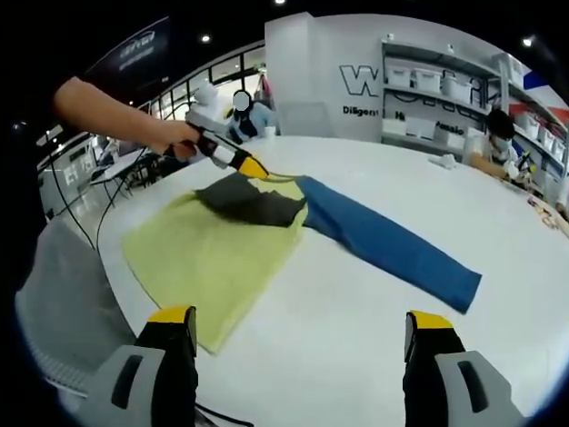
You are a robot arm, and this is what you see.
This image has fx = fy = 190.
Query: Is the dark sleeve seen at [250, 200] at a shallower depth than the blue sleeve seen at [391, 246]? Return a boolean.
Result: false
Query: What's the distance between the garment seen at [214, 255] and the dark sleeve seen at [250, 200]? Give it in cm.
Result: 15.6cm
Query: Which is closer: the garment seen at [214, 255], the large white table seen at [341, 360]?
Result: the large white table
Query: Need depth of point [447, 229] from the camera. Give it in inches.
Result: 10.5in
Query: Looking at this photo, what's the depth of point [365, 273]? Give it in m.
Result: 0.218m
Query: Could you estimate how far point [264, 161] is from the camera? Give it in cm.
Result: 69.5cm
